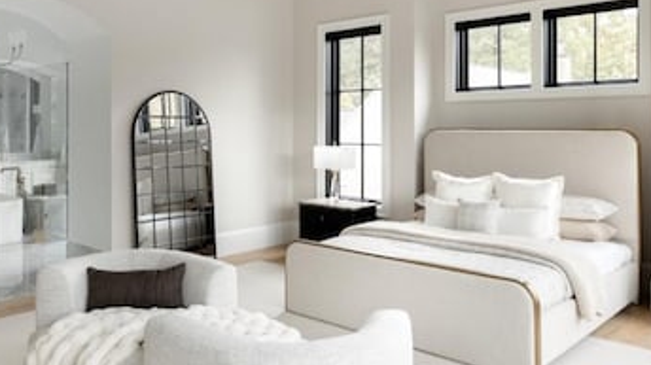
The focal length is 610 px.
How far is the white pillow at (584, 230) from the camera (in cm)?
434.0
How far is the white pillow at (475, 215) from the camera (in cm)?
427.0
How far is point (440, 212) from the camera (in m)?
4.531
